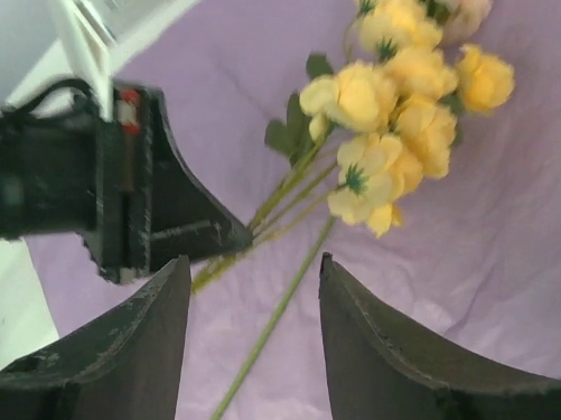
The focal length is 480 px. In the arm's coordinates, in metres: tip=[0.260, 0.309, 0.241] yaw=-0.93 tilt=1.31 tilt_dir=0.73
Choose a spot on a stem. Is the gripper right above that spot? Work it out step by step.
Stem: pixel (296, 282)
Spot straight below the gripper: (363, 355)
Gap right in the image ≈ -0.050 m
Gap up in the image ≈ 0.060 m
Image right, in the arm's axes = (cos(yaw), sin(yaw)) = (cos(-0.93), sin(-0.93)) = (0.598, -0.802)
Image up, in the arm's axes = (-sin(yaw), cos(yaw)) = (0.802, 0.598)
Move = gap right · image right + gap up · image up = -0.050 · (0.598, -0.802) + 0.060 · (0.802, 0.598) = (0.018, 0.076) m
New position = tip + move = (0.260, 0.309) + (0.018, 0.076) = (0.278, 0.385) m
Distance to move = √(0.018² + 0.076²) = 0.078 m
Lined up (within 0.02 m)? 0.078 ≥ 0.02, so no
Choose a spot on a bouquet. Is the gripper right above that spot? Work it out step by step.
Bouquet: pixel (368, 129)
Spot straight below the gripper: (363, 355)
Gap right in the image ≈ 0.029 m
Gap up in the image ≈ 0.126 m
Image right, in the arm's axes = (cos(yaw), sin(yaw)) = (cos(-0.93), sin(-0.93)) = (0.598, -0.802)
Image up, in the arm's axes = (-sin(yaw), cos(yaw)) = (0.802, 0.598)
Move = gap right · image right + gap up · image up = 0.029 · (0.598, -0.802) + 0.126 · (0.802, 0.598) = (0.118, 0.052) m
New position = tip + move = (0.260, 0.309) + (0.118, 0.052) = (0.378, 0.361) m
Distance to move = √(0.118² + 0.052²) = 0.129 m
Lined up (within 0.02 m)? 0.129 ≥ 0.02, so no
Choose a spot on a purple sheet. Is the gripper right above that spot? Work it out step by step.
Purple sheet: pixel (557, 258)
Spot straight below the gripper: (363, 355)
Gap right in the image ≈ 0.131 m
Gap up in the image ≈ 0.051 m
Image right, in the arm's axes = (cos(yaw), sin(yaw)) = (cos(-0.93), sin(-0.93)) = (0.598, -0.802)
Image up, in the arm's axes = (-sin(yaw), cos(yaw)) = (0.802, 0.598)
Move = gap right · image right + gap up · image up = 0.131 · (0.598, -0.802) + 0.051 · (0.802, 0.598) = (0.119, -0.075) m
New position = tip + move = (0.260, 0.309) + (0.119, -0.075) = (0.379, 0.234) m
Distance to move = √(0.119² + (-0.075)²) = 0.141 m
Lined up (within 0.02 m)? 0.141 ≥ 0.02, so no
